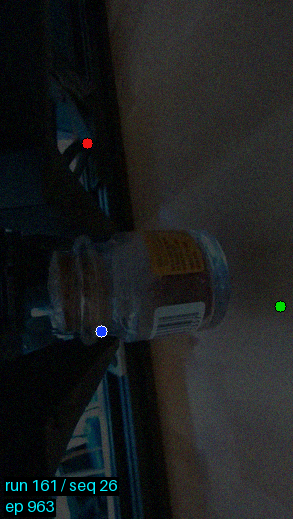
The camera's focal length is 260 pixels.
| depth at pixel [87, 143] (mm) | 224 |
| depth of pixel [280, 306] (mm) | 96 |
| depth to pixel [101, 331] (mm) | 93 |
